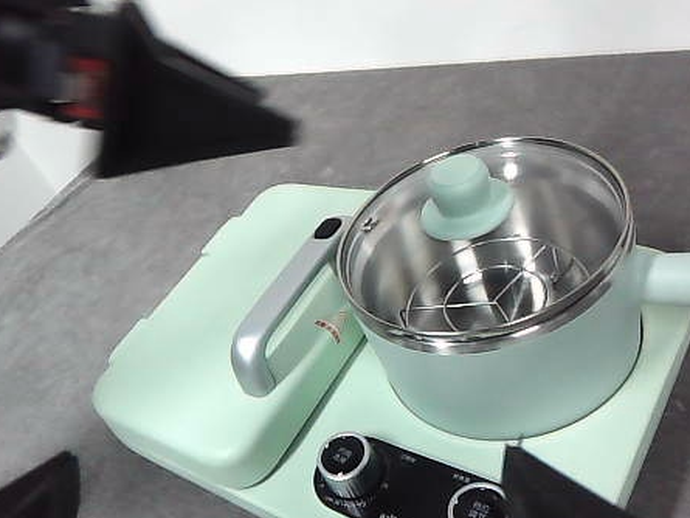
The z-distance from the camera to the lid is 16.8 in.
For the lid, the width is 6.0 in.
